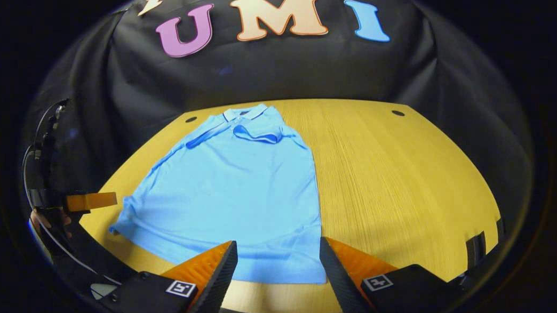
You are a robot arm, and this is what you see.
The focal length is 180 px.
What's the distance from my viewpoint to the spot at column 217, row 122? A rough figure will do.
~0.54 m
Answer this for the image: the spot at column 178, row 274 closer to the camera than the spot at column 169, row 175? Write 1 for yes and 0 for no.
1
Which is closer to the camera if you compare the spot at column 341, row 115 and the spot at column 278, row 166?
The spot at column 278, row 166
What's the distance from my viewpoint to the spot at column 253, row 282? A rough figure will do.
~0.15 m
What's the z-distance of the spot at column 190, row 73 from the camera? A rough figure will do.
~0.61 m
